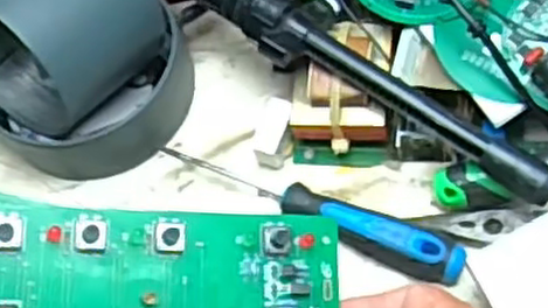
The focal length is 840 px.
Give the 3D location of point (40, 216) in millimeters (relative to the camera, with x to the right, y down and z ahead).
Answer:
(-87, 24, 327)

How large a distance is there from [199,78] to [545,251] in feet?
0.695

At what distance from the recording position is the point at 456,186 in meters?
0.395

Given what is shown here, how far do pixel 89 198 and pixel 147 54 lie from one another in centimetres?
7.9

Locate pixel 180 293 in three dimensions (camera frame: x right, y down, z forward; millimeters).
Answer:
(-36, 55, 335)

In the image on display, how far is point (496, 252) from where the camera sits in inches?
14.06

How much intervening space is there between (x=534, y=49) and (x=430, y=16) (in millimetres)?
53

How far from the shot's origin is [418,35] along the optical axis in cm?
40.5

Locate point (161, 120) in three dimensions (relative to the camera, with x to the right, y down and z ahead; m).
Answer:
(-0.059, -0.018, 0.454)

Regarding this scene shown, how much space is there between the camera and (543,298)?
34.1cm

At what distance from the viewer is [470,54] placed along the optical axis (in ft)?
1.289

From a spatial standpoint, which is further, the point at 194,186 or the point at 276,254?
the point at 194,186

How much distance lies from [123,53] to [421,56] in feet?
0.473

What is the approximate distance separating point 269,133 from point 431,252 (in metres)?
0.100

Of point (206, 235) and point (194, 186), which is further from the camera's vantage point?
point (194, 186)

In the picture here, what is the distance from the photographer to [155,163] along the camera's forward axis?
1.462ft

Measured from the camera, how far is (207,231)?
342mm

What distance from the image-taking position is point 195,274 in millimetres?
338

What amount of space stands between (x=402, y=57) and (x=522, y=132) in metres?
0.073

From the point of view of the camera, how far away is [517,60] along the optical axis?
38.6 centimetres

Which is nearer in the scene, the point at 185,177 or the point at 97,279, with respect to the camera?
the point at 97,279
